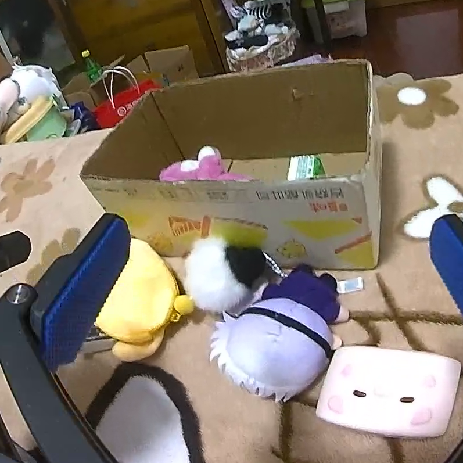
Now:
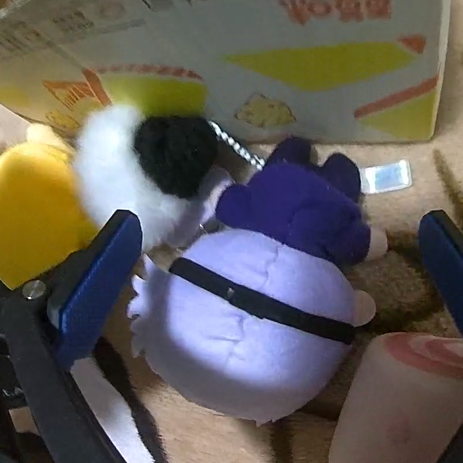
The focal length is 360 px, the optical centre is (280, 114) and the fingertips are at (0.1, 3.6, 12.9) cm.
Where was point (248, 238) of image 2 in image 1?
[282, 299]
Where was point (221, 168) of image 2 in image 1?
[264, 277]
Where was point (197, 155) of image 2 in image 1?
[255, 267]
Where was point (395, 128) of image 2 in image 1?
[356, 261]
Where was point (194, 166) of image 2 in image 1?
[253, 272]
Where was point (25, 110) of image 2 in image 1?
[135, 230]
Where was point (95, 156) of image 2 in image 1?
[203, 260]
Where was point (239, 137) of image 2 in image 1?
[277, 262]
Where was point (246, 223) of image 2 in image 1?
[279, 295]
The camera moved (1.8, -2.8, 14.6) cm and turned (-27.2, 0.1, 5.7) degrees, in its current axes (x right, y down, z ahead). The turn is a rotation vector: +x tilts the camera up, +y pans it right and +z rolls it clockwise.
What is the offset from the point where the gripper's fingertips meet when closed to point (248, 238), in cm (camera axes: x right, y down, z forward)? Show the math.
Same point in image 1: (282, 299)
Lens distortion: too large to triangulate
Estimated depth ≈ 10.6 cm
Right of the camera ≈ -1.0 cm
Down from the camera ≈ 3.8 cm
From the fingertips = (right, down, depth) − fingertips = (-1.0, 3.8, 10.6) − (0.1, 3.6, 12.9) = (-1.1, 0.2, -2.3) cm
Would closing now pinch that exact spot? yes
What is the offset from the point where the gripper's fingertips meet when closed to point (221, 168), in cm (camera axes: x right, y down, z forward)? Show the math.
Same point in image 1: (264, 277)
Lens distortion: too large to triangulate
Estimated depth ≈ 15.3 cm
Right of the camera = (x − centre x) × depth / focal length = (221 − 280) × 15.3 / 360 = -2.5 cm
Down from the camera = (y − centre y) × depth / focal length = (168 − 114) × 15.3 / 360 = 2.3 cm
From the fingertips = (right, down, depth) − fingertips = (-2.5, 2.3, 15.3) − (0.1, 3.6, 12.9) = (-2.6, -1.3, 2.4) cm
Would closing now pinch that exact spot? no
